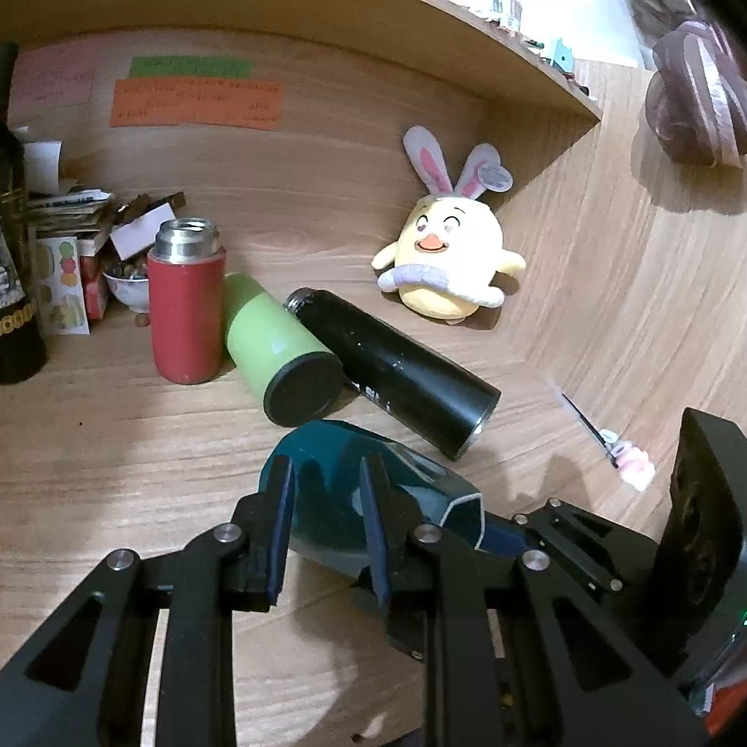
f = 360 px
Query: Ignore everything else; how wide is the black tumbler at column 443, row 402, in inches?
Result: 2 in.
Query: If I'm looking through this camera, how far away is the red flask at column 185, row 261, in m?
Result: 0.22 m.
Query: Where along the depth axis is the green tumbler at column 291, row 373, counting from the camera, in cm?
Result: 23 cm.
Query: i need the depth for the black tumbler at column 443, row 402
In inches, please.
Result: 10 in.
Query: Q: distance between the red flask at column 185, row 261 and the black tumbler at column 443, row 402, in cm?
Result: 21 cm.
